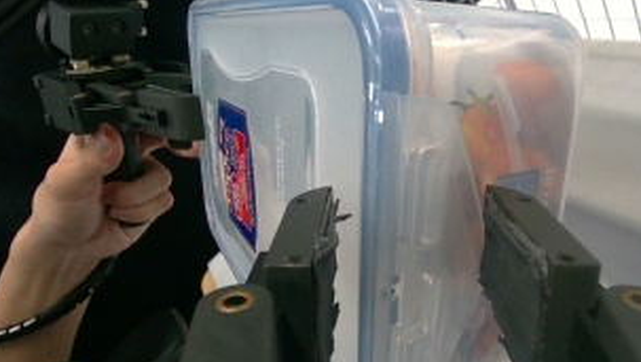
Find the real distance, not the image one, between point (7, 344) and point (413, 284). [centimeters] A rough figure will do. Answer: 34
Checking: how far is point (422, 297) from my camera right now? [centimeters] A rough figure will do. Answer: 11
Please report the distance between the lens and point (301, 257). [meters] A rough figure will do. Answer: 0.08
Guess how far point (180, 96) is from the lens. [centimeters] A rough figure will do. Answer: 24
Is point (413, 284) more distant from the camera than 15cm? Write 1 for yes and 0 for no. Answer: 0
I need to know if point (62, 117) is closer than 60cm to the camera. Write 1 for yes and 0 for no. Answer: 1
